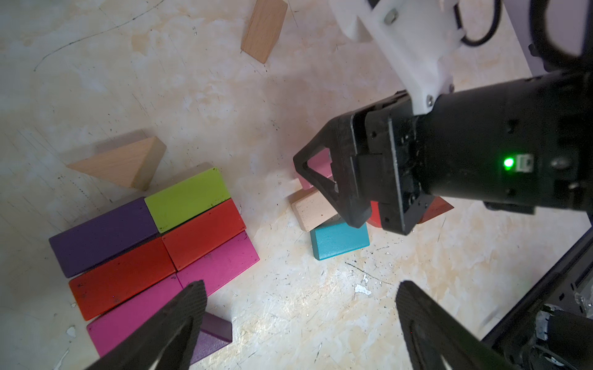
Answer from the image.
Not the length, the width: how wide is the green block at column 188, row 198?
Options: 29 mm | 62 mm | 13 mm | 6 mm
29 mm
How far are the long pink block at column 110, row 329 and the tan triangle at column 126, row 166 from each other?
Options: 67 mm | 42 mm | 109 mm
109 mm
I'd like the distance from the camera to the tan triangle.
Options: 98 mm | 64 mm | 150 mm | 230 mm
150 mm
